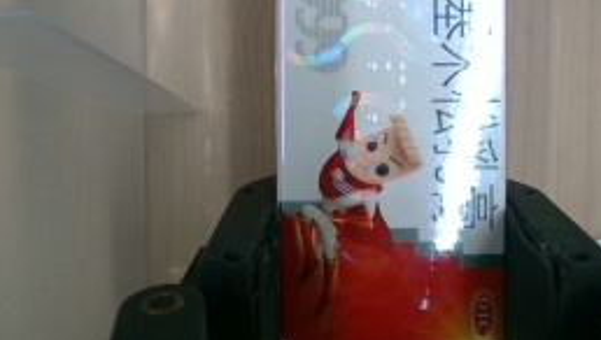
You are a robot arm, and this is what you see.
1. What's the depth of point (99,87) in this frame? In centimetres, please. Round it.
16cm
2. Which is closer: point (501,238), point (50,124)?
point (501,238)
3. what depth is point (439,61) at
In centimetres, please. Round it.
9cm
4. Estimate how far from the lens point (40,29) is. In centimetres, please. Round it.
16cm
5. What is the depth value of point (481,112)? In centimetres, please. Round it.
9cm
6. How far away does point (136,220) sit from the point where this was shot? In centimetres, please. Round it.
16cm
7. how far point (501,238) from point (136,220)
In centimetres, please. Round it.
11cm
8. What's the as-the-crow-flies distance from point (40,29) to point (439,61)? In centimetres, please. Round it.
12cm
